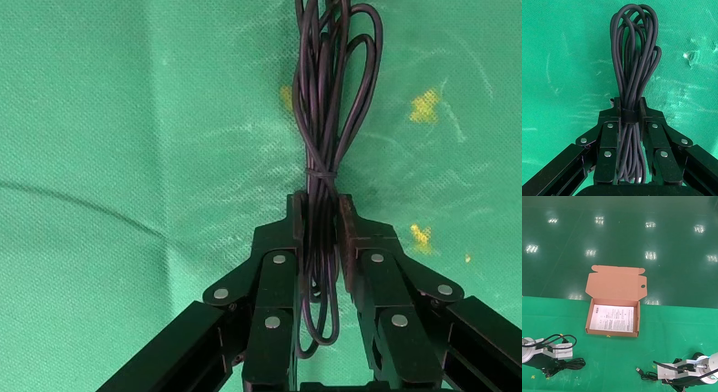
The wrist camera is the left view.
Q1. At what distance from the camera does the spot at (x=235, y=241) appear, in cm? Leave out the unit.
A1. 17.3

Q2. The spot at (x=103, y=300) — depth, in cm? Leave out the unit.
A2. 17.4

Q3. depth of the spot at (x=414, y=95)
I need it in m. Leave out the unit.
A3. 0.166

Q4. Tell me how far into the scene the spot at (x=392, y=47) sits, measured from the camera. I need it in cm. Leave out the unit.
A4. 16.2

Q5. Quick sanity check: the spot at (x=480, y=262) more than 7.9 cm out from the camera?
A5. yes

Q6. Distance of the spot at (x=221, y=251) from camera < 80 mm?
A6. no

